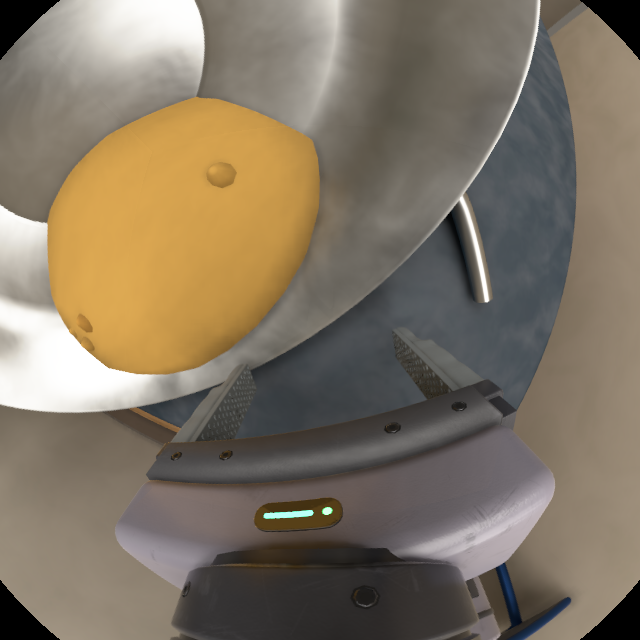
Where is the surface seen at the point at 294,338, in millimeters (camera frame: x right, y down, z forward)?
(-19, 14, 189)

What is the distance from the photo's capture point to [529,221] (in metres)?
0.182

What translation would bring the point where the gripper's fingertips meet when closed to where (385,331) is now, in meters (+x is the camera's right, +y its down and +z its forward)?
(0.055, -0.021, 0.026)

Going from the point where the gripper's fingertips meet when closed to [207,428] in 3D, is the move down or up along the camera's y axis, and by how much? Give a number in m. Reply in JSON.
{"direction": "down", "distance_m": 0.022}

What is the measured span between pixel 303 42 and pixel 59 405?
0.351 m

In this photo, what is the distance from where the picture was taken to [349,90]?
4.18 inches

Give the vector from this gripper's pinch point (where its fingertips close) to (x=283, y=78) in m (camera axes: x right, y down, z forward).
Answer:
(-0.024, -0.179, -0.083)

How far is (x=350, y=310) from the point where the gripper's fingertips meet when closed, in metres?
0.051

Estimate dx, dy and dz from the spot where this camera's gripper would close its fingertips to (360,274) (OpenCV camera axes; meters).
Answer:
(0.026, -0.062, -0.021)

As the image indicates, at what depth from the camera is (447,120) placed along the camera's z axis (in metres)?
0.090

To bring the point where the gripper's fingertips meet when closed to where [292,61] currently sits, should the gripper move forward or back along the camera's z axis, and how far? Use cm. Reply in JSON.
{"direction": "back", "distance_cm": 9.3}

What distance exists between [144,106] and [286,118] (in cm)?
9.8

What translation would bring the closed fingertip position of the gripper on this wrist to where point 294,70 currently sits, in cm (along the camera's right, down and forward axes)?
(-1.7, -18.2, -8.8)

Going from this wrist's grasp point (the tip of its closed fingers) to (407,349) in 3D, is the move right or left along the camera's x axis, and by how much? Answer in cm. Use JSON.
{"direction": "right", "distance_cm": 5.2}

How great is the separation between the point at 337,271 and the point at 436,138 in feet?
0.356

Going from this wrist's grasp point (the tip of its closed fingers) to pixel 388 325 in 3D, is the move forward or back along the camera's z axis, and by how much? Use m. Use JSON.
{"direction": "forward", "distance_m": 0.025}

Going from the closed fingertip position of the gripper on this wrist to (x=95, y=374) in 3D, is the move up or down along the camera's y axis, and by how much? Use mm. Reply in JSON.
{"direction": "down", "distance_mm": 22}

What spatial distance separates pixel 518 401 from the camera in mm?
229

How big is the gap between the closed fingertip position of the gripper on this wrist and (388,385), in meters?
0.079

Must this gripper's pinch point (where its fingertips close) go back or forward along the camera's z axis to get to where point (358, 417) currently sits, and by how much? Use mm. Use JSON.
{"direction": "forward", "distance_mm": 46}
